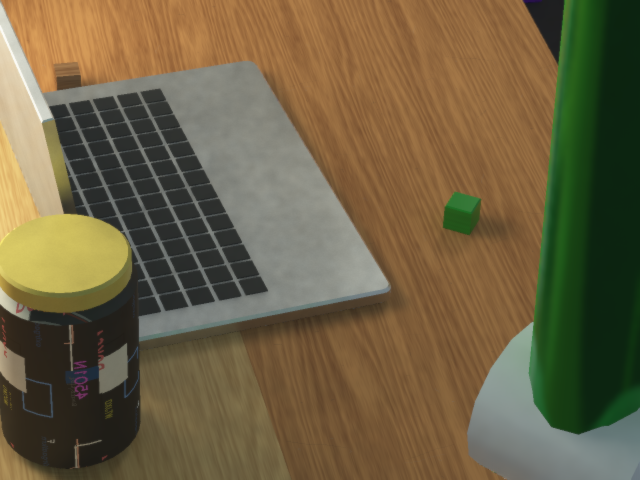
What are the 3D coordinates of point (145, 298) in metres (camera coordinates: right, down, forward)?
(-0.119, 0.040, 1.396)

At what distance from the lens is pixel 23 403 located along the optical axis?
4.095ft

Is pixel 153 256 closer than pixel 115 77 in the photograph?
Yes

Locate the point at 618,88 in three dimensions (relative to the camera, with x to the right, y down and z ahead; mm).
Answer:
(134, -68, 921)

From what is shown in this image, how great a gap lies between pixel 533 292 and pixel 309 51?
1.135ft

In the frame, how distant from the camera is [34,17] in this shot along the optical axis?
5.601 ft

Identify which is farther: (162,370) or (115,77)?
(115,77)

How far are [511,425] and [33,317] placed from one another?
11.84 inches

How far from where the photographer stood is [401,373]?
4.482 feet

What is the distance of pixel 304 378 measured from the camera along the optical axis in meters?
1.36

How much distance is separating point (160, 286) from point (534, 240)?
27.9cm

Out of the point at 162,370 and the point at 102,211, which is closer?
the point at 162,370

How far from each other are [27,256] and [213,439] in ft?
0.59

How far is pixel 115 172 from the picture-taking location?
1.51 meters

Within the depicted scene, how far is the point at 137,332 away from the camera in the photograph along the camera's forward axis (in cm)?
125.5

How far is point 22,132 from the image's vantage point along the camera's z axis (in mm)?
1401

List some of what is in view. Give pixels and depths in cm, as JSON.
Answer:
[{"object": "block", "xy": [461, 213], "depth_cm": 148.1}, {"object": "jar", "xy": [68, 341], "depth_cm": 121.0}]

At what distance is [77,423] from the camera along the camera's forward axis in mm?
1250
